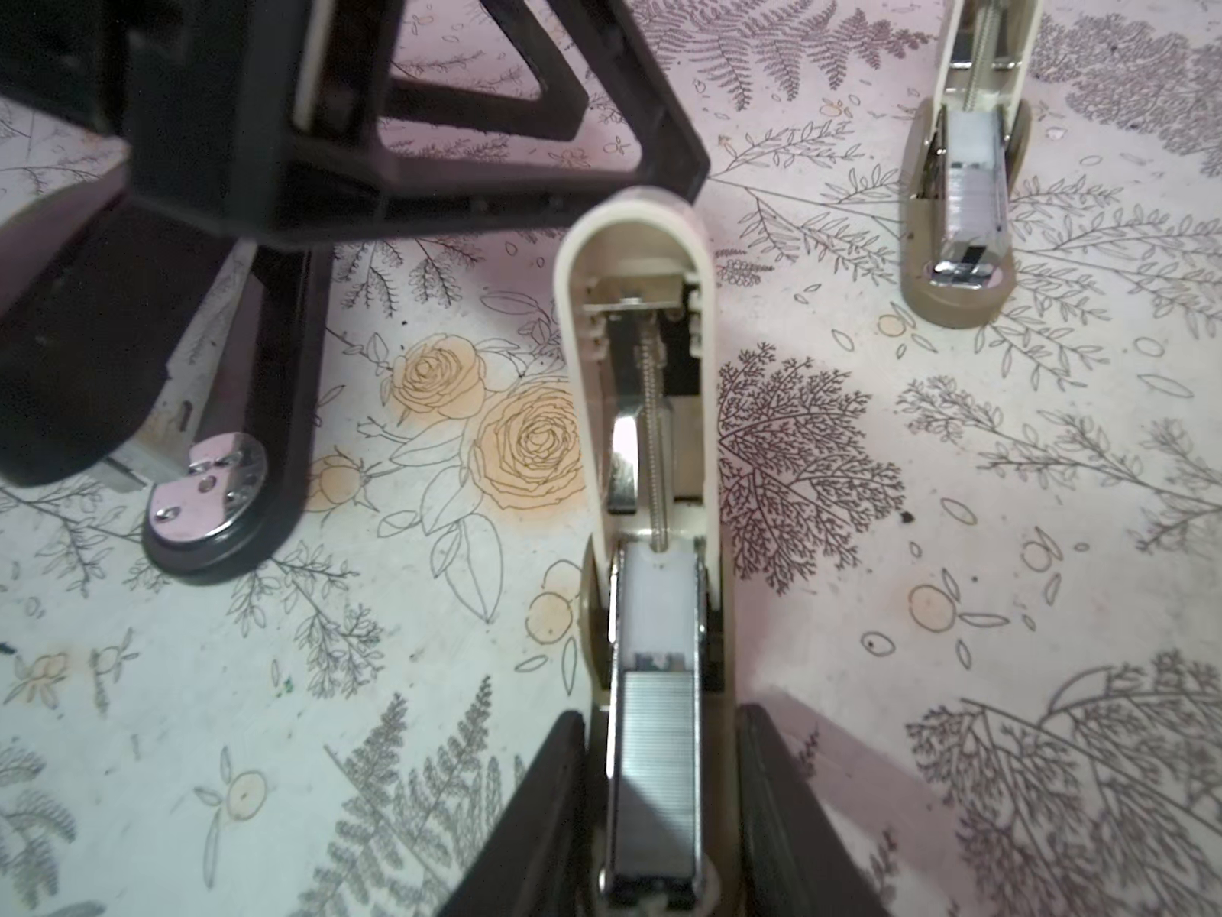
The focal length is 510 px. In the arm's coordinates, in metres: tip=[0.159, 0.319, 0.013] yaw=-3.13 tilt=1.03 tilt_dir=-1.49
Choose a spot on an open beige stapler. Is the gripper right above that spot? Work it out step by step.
Open beige stapler: at (652, 556)
Spot straight below the gripper: (656, 738)
Offset right in the picture: about 0.002 m
Offset up in the picture: about 0.025 m
Picture right, in the arm's axes = (cos(yaw), sin(yaw)) = (cos(-3.13), sin(-3.13)) = (-1.000, -0.012)
Picture up, in the arm's axes = (-sin(yaw), cos(yaw)) = (0.012, -1.000)
Move = offset right * picture right + offset up * picture up = 0.002 * (-1.000, -0.012) + 0.025 * (0.012, -1.000) = (-0.002, -0.025) m
New position = tip + move = (0.159, 0.319) + (-0.002, -0.025) = (0.157, 0.294) m
Length of the move = sqrt((-0.002)^2 + (-0.025)^2) = 0.025 m
Lined up (within 0.02 m)? 0.025 >= 0.02, so no
